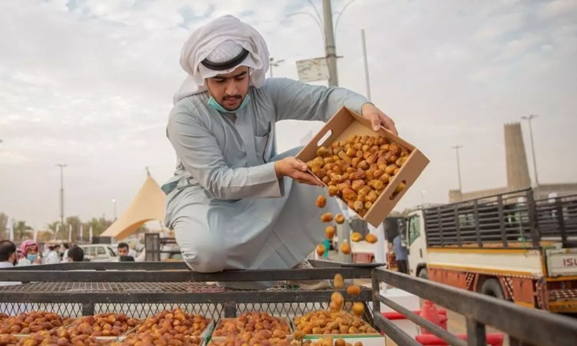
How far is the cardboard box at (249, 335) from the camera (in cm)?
202.3
